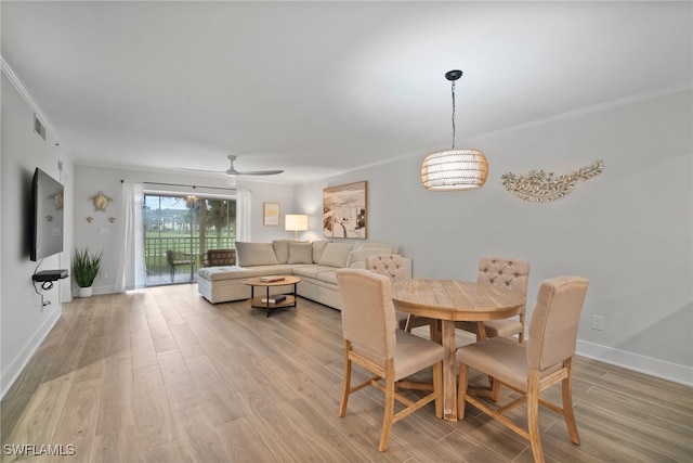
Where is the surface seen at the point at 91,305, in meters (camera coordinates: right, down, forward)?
(-3.95, 1.14, 4.60)

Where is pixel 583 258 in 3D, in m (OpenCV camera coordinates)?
(2.32, 0.26, 2.91)

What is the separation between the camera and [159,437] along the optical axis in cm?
174

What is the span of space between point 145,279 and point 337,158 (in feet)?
14.8

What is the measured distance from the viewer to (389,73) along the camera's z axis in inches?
86.3

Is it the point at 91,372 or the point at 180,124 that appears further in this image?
the point at 180,124

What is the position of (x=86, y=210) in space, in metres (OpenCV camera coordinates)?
(-4.65, -0.37, 5.31)

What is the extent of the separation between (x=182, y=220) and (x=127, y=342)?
3712 millimetres

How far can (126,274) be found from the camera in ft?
18.5

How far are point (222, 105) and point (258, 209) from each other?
4.40 metres

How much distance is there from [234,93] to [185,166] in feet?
11.8

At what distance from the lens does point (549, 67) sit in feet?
6.91

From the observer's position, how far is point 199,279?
17.1 ft

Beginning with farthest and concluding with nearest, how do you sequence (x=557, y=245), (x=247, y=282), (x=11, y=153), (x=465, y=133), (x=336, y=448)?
(x=247, y=282) > (x=465, y=133) > (x=557, y=245) > (x=11, y=153) > (x=336, y=448)

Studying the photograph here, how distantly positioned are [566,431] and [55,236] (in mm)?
4804

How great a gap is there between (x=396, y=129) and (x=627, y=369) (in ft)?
10.4

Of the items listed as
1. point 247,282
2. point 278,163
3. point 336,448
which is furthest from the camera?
point 278,163

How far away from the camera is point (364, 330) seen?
177 centimetres

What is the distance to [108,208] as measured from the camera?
5.52 metres

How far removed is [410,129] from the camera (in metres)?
3.44

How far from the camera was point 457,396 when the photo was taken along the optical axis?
78.3 inches

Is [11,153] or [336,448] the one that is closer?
[336,448]

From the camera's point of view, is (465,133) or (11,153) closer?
(11,153)
